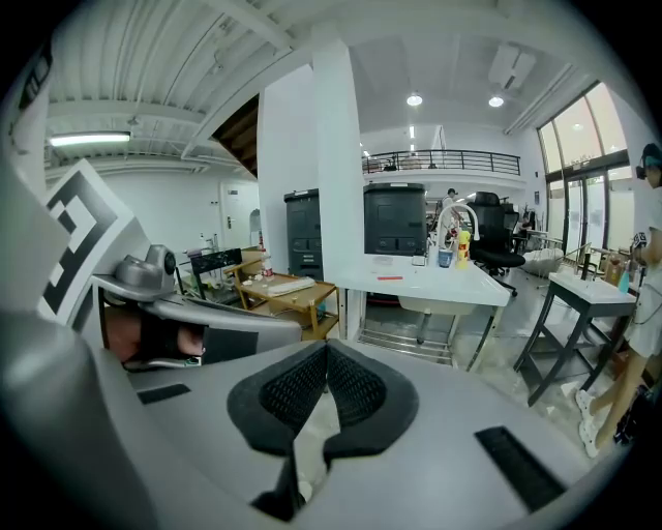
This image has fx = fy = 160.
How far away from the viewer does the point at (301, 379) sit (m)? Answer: 0.076
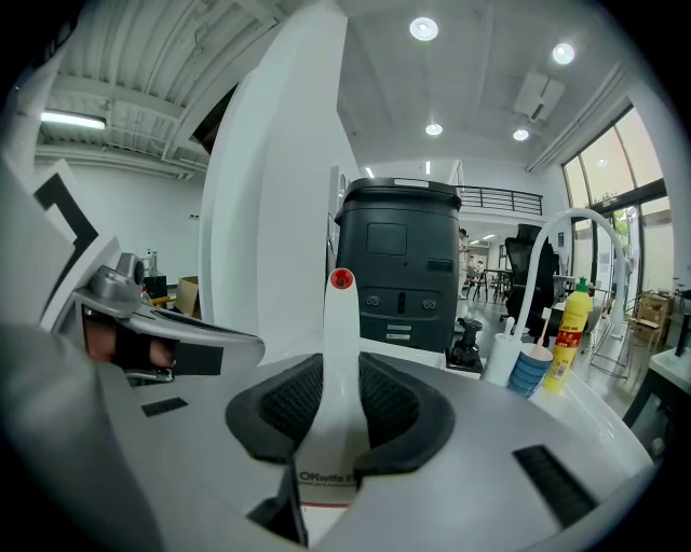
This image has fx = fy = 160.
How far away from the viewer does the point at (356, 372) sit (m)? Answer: 0.094
